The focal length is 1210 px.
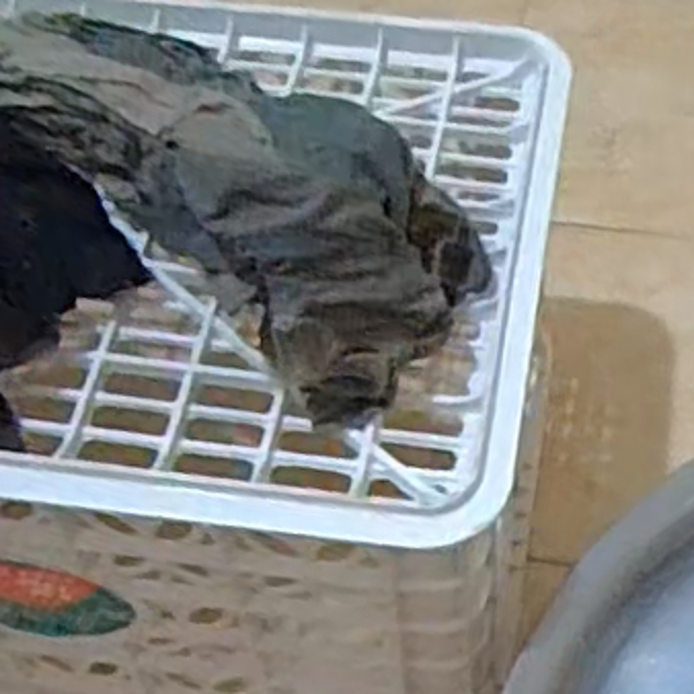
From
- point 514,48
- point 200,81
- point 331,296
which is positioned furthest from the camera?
point 514,48

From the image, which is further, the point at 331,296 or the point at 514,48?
the point at 514,48

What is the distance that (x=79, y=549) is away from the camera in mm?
593

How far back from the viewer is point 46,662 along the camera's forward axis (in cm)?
71.4

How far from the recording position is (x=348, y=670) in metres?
0.650

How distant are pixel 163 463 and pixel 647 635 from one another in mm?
264

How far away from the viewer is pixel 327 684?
660 millimetres

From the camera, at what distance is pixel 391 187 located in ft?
1.700

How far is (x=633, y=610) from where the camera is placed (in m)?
0.606

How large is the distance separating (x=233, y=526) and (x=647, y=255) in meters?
0.525

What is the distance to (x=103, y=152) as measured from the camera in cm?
60.8

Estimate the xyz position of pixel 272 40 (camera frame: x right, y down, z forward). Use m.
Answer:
(-0.042, -0.179, 0.731)

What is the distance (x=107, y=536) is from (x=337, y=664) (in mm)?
147

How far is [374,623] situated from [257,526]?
108 millimetres

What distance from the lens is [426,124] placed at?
0.658m

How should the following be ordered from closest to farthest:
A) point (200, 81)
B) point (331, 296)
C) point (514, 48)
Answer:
point (331, 296)
point (200, 81)
point (514, 48)

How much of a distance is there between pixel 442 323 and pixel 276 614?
17.6cm

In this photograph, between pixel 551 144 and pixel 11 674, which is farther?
pixel 11 674

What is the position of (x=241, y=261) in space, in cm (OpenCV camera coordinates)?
(-4.3, -3.5, 51.0)

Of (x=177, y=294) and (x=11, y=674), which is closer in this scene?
(x=177, y=294)

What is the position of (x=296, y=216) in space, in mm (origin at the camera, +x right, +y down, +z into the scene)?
(-19, -52, 491)

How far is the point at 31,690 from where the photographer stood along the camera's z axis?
726mm

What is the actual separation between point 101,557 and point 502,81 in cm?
34.0
